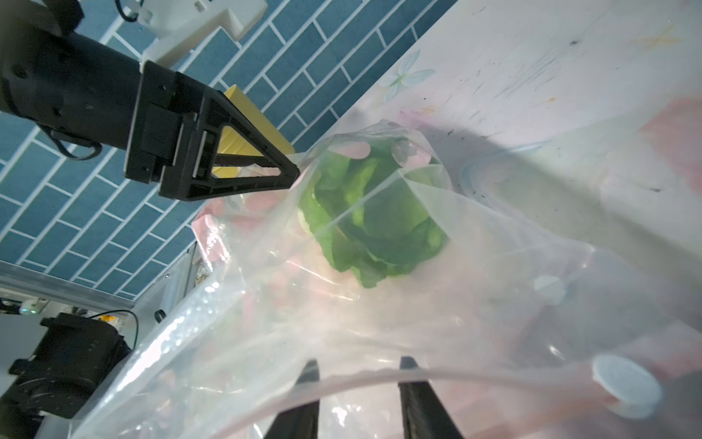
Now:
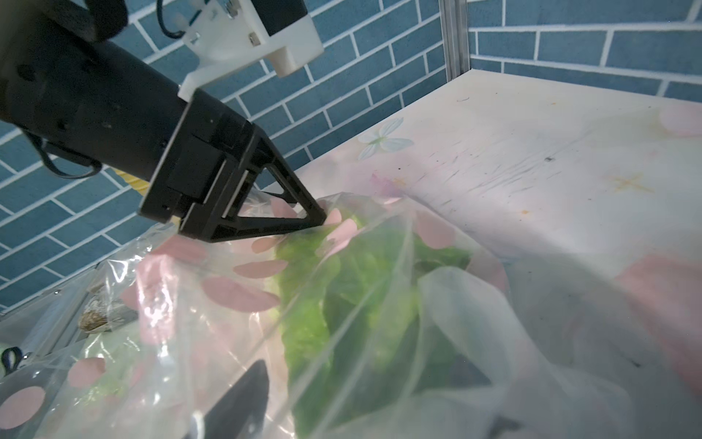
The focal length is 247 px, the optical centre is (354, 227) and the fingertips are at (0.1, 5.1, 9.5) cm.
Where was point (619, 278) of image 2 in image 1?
[644, 129]
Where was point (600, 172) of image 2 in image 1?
[627, 39]
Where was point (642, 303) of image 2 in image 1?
[665, 142]
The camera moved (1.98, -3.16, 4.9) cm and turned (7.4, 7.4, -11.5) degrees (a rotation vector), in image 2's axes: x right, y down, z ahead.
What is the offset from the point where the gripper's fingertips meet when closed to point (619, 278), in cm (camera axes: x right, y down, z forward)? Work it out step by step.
Match in image 1: (644, 129)
Lens distortion: small, but non-square pixels can throw off triangulation
Depth by eye ≈ 15.7 cm
Right of the camera ≈ 16.9 cm
Down from the camera ≈ 3.0 cm
Offset = (right, down, depth) − fingertips = (16.9, 3.0, 15.7) − (0.1, 5.1, 9.5) = (16.8, -2.1, 6.2) cm
Is that point where the fingertips would close? no
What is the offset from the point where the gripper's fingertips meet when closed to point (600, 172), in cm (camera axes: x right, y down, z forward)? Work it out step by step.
Match in image 1: (627, 39)
Lens distortion: small
Without the rotation = (627, 39) rotated by (-7.4, -7.4, 11.5) degrees = (573, 147)
Disparity in x = 573 − 600 = -27 px
Pixels from centre = 573 − 354 = 219 px
Depth = (focal length × move right − pixels from centre × move ahead) / disparity = (247 × 1.98 − 219 × 4.9) / (-27) = (489.06 − 1073.1) / (-27) = -584.04 / (-27) = 21.6 cm
Right of the camera ≈ 21.6 cm
Down from the camera ≈ -4.5 cm
Offset = (right, down, depth) − fingertips = (21.6, -4.5, 21.6) − (0.1, 5.1, 9.5) = (21.5, -9.6, 12.1) cm
Is that point where the fingertips would close? no
